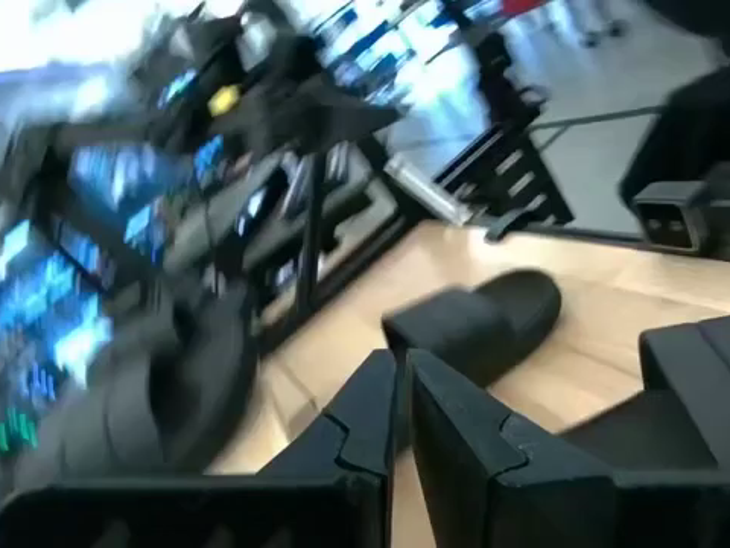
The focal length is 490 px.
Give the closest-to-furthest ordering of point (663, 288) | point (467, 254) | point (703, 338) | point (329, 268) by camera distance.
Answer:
point (703, 338) → point (663, 288) → point (467, 254) → point (329, 268)

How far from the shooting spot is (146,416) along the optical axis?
239 mm

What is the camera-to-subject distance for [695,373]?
236 mm

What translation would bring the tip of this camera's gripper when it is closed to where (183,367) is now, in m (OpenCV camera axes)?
(-0.127, 0.042, 0.211)

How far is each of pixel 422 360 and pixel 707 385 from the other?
199mm

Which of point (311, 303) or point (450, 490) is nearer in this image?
point (450, 490)

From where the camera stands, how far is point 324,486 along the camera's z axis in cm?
3.5

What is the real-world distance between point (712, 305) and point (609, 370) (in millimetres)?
81

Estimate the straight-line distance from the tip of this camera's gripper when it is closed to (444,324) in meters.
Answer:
0.299

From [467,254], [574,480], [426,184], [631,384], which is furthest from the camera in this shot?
[426,184]

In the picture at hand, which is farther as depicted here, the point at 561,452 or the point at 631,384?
the point at 631,384

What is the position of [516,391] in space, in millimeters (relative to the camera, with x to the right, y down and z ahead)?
(118, 92, 387)

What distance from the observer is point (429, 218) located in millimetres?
770

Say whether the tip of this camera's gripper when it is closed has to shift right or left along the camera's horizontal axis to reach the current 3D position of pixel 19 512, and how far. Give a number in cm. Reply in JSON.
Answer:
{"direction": "left", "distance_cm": 3.2}

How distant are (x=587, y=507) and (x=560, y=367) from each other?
1.204 ft

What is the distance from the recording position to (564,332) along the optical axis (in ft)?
1.328

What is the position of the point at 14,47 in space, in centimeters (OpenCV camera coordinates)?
(-224.0, -144.4, 305.6)

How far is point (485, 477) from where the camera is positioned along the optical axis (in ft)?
0.199

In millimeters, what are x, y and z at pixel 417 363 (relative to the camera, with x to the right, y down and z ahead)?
(10, 17, 96)

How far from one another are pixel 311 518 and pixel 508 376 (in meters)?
0.393

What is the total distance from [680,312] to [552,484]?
1.203 feet

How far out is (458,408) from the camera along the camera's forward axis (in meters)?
0.076

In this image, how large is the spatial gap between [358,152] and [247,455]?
56.8 centimetres

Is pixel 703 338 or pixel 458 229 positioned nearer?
pixel 703 338

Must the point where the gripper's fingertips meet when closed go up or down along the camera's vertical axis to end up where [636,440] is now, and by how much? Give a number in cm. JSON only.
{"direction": "down", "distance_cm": 6.4}

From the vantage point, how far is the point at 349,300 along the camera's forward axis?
71.9 cm

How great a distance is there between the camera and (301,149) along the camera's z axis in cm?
44.6
